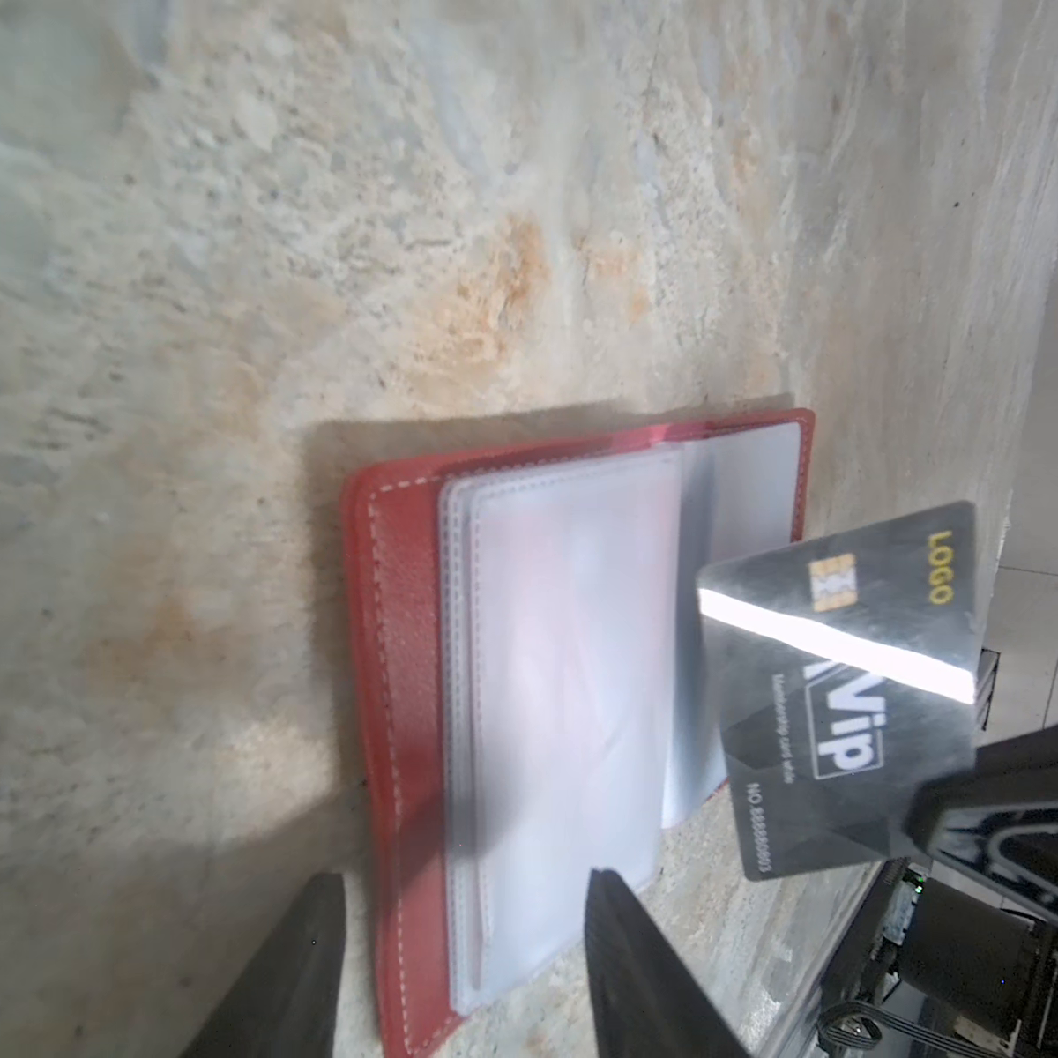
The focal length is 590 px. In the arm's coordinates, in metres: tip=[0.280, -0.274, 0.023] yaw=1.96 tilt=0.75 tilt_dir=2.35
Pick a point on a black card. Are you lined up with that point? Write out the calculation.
Black card: pixel (844, 633)
Spot straight below the gripper: (435, 878)
Offset right in the image ≈ 0.091 m
Offset up in the image ≈ 0.027 m
Image right, in the arm's axes = (cos(yaw), sin(yaw)) = (cos(1.96), sin(1.96)) = (-0.379, 0.925)
Image up, in the arm's axes = (-sin(yaw), cos(yaw)) = (-0.925, -0.379)
Move = offset right × image right + offset up × image up = 0.091 × (-0.379, 0.925) + 0.027 × (-0.925, -0.379) = (-0.059, 0.074) m
Target = tip + move = (0.280, -0.274) + (-0.059, 0.074) = (0.221, -0.200) m
Distance to move = √((-0.059)² + 0.074²) = 0.095 m
Lined up (within 0.02 m)? 0.095 ≥ 0.02, so no
